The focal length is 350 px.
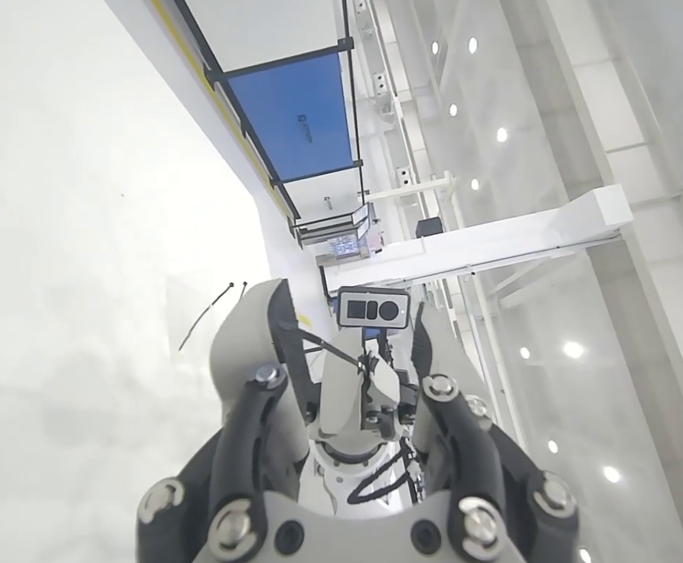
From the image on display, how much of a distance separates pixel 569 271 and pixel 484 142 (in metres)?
2.037

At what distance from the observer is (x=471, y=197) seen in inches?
193.04

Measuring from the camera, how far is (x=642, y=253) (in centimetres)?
242.6

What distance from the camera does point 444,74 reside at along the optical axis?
483.2 cm

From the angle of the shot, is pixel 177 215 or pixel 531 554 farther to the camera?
pixel 177 215

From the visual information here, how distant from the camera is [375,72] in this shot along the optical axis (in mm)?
5158

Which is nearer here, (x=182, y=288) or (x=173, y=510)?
(x=173, y=510)

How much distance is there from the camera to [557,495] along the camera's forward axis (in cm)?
6.2

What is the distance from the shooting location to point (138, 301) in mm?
300

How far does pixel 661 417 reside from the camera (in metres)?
2.575

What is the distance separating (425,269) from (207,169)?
3175 millimetres

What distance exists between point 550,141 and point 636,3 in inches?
47.59

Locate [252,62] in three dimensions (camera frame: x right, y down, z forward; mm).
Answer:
(-565, -1395, 2225)

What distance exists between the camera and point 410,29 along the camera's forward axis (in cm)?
530.3

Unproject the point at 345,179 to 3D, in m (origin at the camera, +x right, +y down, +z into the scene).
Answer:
(0.046, -1.094, 3.648)

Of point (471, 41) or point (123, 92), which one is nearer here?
point (123, 92)

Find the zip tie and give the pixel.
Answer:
(327, 348)

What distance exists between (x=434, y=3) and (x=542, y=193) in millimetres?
3265
